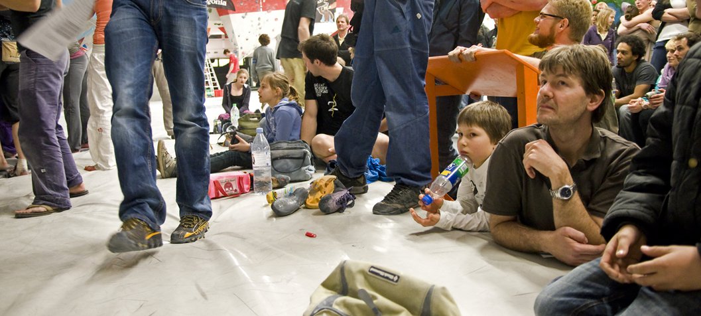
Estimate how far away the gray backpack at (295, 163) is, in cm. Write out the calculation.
Edge pixels: (271, 169), (315, 169)
Physical size: about 29.3 cm
Size in the image = 315 - 271 = 44 px
Focal length: about 510 px
Distance = focal length * physical size / size in the image = 510 * 29.3 / 44 = 339.6 cm
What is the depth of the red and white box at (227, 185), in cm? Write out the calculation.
Edge pixels: (208, 186), (252, 181)
Physical size: about 25.8 cm
Size in the image = sqrt((252 - 208)^2 + (186 - 181)^2) = 44 px
Distance = focal length * physical size / size in the image = 510 * 25.8 / 44 = 299.0 cm
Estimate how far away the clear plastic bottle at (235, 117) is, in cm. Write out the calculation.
Edge pixels: (235, 103), (235, 128)
Physical size: about 30.9 cm
Size in the image = 128 - 103 = 25 px
Distance = focal length * physical size / size in the image = 510 * 30.9 / 25 = 630.4 cm
